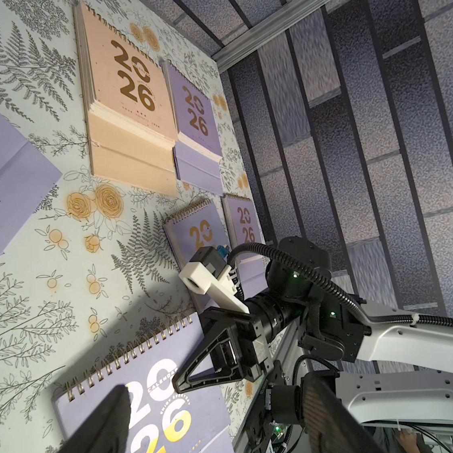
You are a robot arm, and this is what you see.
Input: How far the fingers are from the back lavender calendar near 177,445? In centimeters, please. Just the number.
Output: 26.9
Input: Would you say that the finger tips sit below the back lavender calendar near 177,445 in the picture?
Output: no
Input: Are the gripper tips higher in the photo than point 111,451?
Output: yes
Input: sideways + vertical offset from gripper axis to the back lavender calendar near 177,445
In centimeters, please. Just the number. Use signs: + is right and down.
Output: -4.2, 24.1
